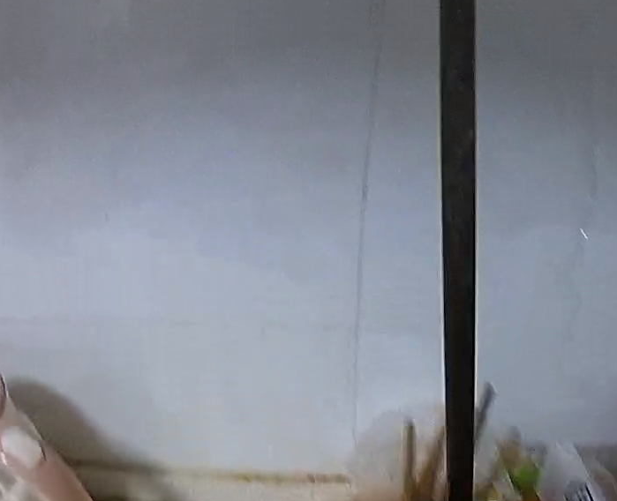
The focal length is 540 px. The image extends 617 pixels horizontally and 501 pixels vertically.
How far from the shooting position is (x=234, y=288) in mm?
403

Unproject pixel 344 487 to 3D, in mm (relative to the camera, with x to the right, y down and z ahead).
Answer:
(30, 233, 497)

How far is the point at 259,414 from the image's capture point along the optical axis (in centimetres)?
46.6

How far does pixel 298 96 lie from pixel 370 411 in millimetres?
273

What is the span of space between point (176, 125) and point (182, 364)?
0.666 feet

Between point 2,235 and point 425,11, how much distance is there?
0.352 meters

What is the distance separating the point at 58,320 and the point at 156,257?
0.122 m

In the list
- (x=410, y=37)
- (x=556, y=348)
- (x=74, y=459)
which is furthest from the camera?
(x=74, y=459)

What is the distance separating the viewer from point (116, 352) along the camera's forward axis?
44.7cm

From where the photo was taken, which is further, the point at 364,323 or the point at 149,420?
the point at 149,420

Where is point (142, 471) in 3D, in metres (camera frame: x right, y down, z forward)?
(-0.187, 0.218, 0.520)

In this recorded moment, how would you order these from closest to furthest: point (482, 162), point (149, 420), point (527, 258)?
point (482, 162), point (527, 258), point (149, 420)

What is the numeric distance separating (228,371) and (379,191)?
20.1 cm

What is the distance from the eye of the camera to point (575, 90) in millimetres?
301

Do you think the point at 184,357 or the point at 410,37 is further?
the point at 184,357

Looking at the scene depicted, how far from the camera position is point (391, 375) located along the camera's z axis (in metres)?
0.429

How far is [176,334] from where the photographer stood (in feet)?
1.414

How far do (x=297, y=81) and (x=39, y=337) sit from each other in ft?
1.035

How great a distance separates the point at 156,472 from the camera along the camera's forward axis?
52.0 cm

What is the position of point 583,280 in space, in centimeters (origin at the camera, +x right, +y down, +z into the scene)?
(20.3, 1.7, 36.5)

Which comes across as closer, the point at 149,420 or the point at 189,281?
the point at 189,281

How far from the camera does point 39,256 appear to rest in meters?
0.404

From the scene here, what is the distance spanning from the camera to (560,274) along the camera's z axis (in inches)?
14.39
